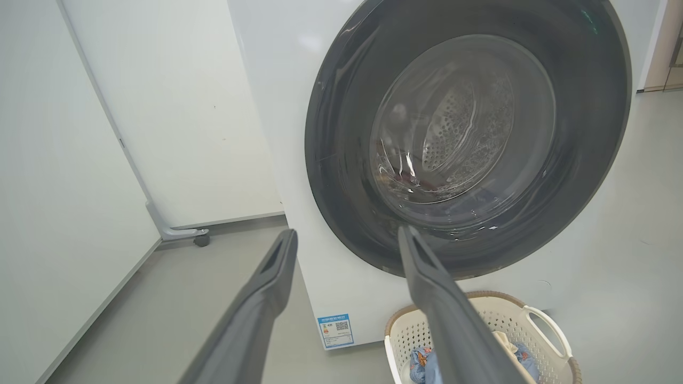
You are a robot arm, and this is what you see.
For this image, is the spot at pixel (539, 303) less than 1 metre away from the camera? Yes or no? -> Yes
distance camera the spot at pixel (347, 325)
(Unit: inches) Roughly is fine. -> The range from the camera to the spot at pixel (347, 325) is 21 inches.
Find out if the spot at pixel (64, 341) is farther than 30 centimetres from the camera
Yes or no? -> Yes
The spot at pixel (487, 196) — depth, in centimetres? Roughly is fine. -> Measured from the camera, the spot at pixel (487, 196) is 47 centimetres away.
